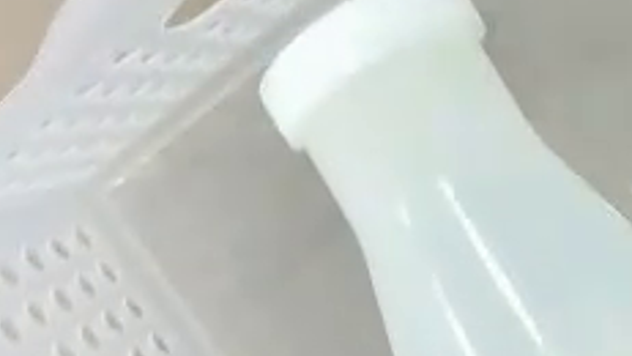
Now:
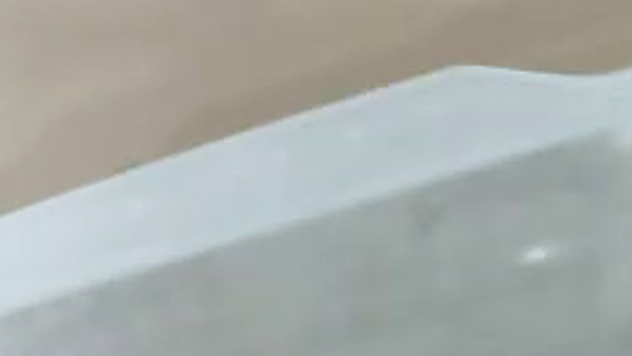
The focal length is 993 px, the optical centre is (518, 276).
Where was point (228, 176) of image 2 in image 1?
out of view
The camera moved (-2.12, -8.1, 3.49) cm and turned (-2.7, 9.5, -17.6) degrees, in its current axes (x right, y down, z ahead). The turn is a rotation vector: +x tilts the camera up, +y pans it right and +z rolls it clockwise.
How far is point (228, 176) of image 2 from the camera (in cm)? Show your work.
Same point in image 1: out of view, so can't triangulate
Depth ≈ 11.9 cm
